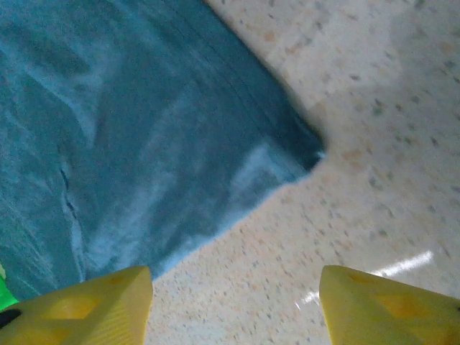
the blue cloth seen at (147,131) offset left or right of the fingertips (meters): left by 0.055
the blue cloth vert. offset from the tool axis, wrist cam (meters): up by 0.019
